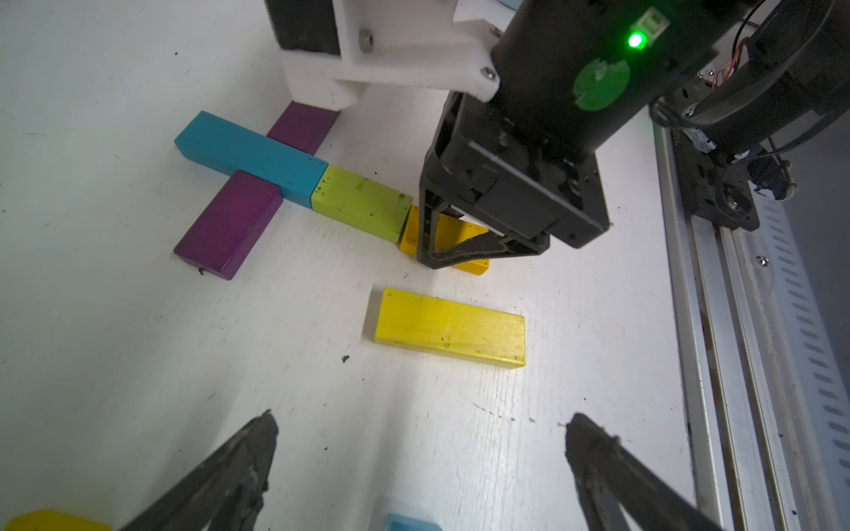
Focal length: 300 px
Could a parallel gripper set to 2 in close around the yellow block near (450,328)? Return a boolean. true
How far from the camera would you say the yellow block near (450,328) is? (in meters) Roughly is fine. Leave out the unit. 0.18
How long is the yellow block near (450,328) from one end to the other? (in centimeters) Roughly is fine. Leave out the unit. 10
